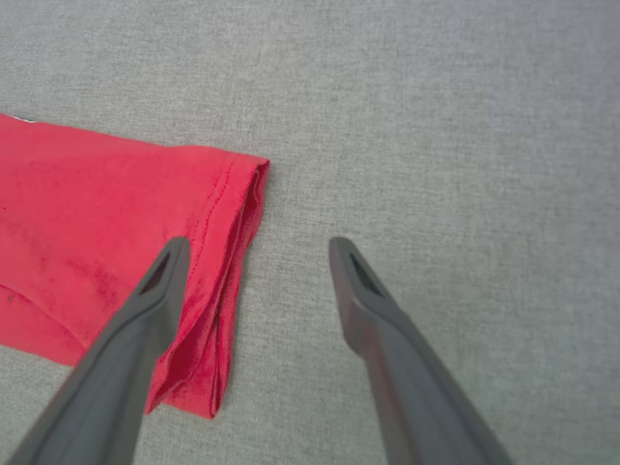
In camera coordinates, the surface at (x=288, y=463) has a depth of 15.9 centimetres.
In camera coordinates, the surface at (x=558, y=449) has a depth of 15.2 centimetres.
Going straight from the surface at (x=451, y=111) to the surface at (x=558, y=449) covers 15.3 centimetres.
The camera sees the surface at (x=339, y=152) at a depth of 18.2 centimetres.
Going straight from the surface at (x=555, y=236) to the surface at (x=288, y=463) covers 15.5 centimetres.
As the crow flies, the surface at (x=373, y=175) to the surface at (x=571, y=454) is 14.0 centimetres.
